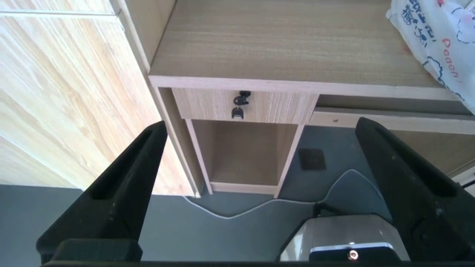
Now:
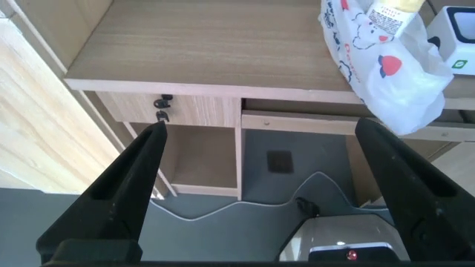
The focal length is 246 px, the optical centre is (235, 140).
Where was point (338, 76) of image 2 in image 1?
[422, 72]
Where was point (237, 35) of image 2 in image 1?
[310, 32]
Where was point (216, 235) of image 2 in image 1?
[255, 233]
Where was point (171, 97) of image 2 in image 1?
[248, 94]
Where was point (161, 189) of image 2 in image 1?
[199, 187]
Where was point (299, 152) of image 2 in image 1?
[331, 150]
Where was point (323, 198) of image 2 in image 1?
[359, 195]
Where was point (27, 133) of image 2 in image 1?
[89, 131]
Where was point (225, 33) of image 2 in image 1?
[297, 30]
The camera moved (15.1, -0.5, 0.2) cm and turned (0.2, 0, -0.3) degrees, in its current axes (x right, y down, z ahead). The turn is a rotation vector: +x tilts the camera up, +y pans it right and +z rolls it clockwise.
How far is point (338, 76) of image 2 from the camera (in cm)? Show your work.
Same point in image 1: (422, 72)
Lens distortion: small
Corrected for the turn = (422, 72) rotated by (-0.2, 0, 0.3) degrees = (422, 74)
Disparity in x = 422 - 338 = 84 px
Pixels from centre = 422 - 235 = 187 px
Depth = (focal length · move right - pixels from centre · move ahead) / disparity = (246 · 15.1 - 187 · 0.2) / 84 = (3714.6 - 37.4) / 84 = 3677.2 / 84 = 43.8 cm
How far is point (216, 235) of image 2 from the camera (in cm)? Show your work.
Same point in image 1: (255, 233)
Lens distortion: small
Corrected for the turn = (255, 233) rotated by (-0.2, 0, 0.3) degrees = (255, 234)
Disparity in x = 255 - 216 = 39 px
Pixels from centre = 255 - 235 = 20 px
Depth = (focal length · move right - pixels from centre · move ahead) / disparity = (246 · 15.1 - 20 · 0.2) / 39 = (3714.6 - 4) / 39 = 3710.6 / 39 = 95.1 cm
